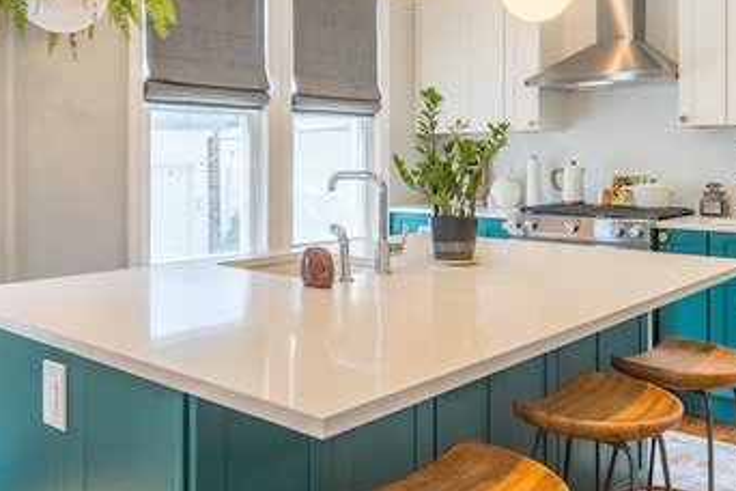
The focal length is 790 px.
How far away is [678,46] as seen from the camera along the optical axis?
422cm

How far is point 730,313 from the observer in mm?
3810

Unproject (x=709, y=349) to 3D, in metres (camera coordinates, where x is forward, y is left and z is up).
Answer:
(2.41, -0.98, -0.29)

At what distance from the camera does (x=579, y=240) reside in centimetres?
430

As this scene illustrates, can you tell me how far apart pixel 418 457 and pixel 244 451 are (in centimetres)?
57

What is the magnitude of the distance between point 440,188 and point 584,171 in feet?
8.42

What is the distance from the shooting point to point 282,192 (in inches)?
163

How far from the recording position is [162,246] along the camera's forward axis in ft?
12.2

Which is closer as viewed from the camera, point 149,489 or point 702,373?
point 149,489

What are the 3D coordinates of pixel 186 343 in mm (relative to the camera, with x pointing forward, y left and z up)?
(1446, 334, -172)

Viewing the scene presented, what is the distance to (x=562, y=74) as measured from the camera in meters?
4.37

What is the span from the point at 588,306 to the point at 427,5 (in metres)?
3.60

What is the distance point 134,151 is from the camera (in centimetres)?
340

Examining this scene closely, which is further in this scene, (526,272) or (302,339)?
(526,272)

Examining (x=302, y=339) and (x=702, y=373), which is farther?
(x=702, y=373)

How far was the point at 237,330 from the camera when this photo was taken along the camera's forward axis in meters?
1.57

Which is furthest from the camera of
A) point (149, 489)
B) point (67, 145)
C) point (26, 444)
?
point (67, 145)

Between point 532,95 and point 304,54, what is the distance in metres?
1.39

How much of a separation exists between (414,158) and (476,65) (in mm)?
727

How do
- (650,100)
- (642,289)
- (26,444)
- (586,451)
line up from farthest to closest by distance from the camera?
(650,100)
(586,451)
(642,289)
(26,444)

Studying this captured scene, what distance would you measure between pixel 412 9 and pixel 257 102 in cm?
165

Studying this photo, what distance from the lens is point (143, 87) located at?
340 centimetres

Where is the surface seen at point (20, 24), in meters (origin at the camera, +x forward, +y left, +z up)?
(2.64, 1.23, 0.78)
